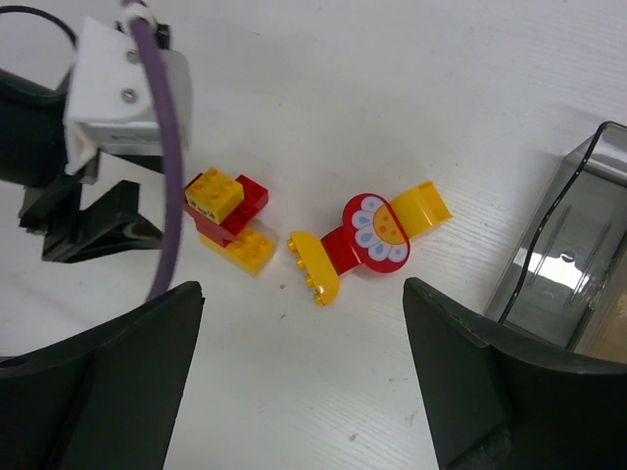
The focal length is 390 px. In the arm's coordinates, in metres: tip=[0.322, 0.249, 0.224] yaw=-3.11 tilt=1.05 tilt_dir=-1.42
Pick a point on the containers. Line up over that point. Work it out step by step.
Containers: at (563, 264)
Where the gripper would land: (356, 294)
Offset right in the image ≈ 0.169 m
Offset up in the image ≈ 0.022 m
Image right, in the arm's axes = (cos(yaw), sin(yaw)) = (cos(-3.11), sin(-3.11)) = (-1.000, -0.032)
Image up, in the arm's axes = (-sin(yaw), cos(yaw)) = (0.032, -1.000)
Move = offset right × image right + offset up × image up = 0.169 × (-1.000, -0.032) + 0.022 × (0.032, -1.000) = (-0.168, -0.027) m
New position = tip + move = (0.322, 0.249) + (-0.168, -0.027) = (0.154, 0.222) m
Length of the move = √((-0.168)² + (-0.027)²) = 0.170 m
Lined up to begin with (within 0.02 m)? 0.170 ≥ 0.02, so no
